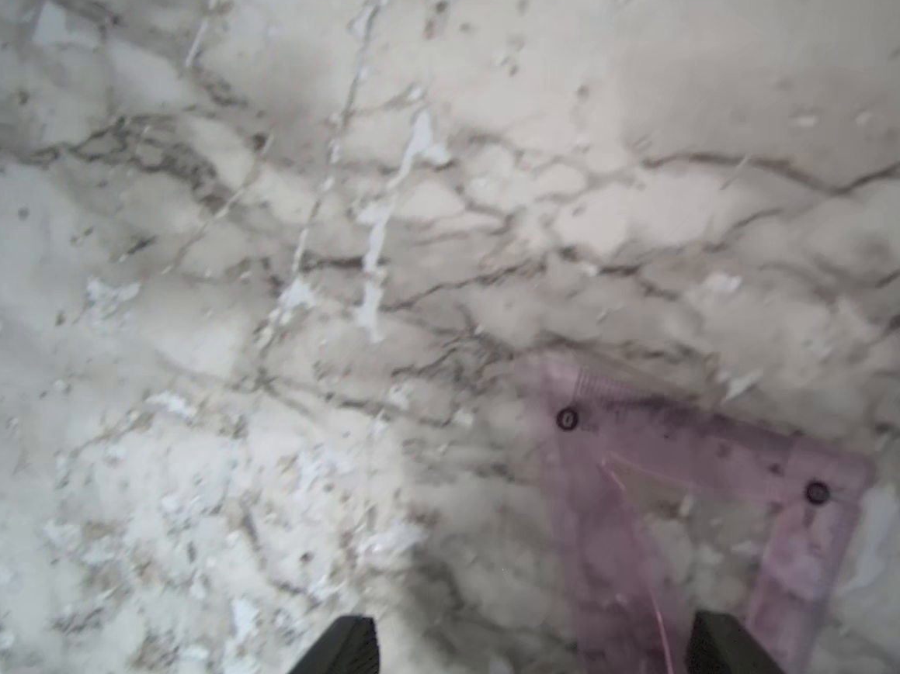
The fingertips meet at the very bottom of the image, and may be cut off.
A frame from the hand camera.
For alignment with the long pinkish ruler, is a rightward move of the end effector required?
Yep.
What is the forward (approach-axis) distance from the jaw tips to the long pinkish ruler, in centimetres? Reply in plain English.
Roughly 2.2 cm ahead of the tips.
